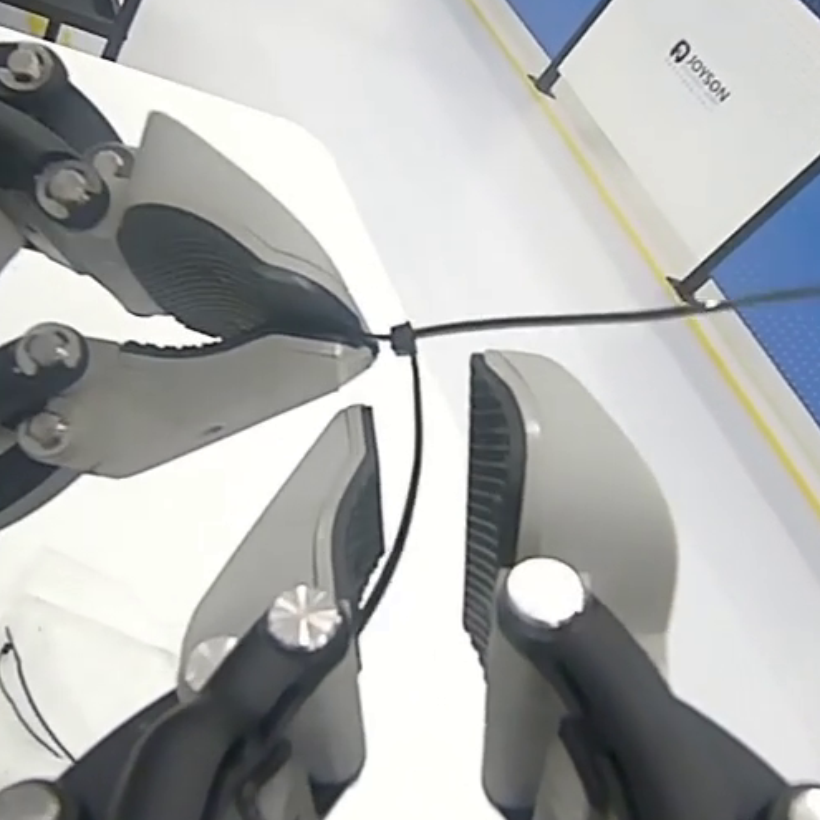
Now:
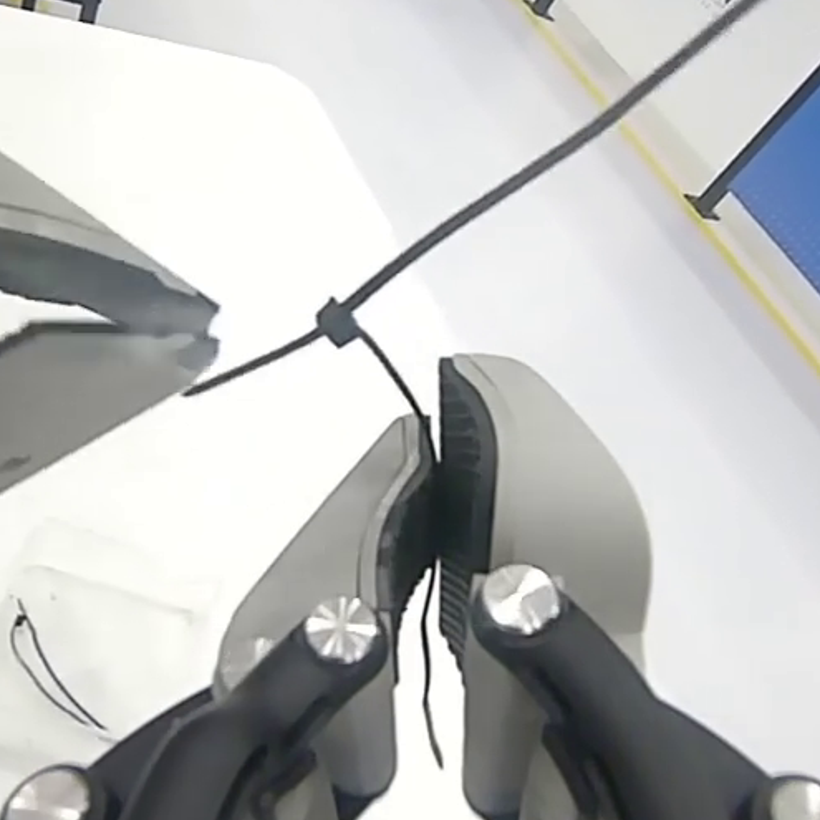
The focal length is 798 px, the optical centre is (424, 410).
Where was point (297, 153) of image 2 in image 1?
[307, 209]
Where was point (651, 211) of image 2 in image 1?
[634, 289]
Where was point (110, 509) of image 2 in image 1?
[100, 543]
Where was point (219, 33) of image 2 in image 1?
[233, 77]
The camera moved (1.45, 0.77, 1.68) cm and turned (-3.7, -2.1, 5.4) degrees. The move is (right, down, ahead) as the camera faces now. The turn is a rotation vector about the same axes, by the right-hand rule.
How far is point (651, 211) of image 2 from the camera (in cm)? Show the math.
In image 1: (634, 289)
Lens distortion: small
With the camera's turn undone = (634, 289) rotated by (3.7, 2.1, -5.4) degrees = (653, 213)
Disparity in x = 653 - 651 = 2 px, too small to triangulate
Depth by eye ≈ 314.8 cm
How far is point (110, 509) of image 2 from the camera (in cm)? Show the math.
In image 1: (100, 543)
Lens distortion: too large to triangulate
Depth by eye ≈ 43.7 cm
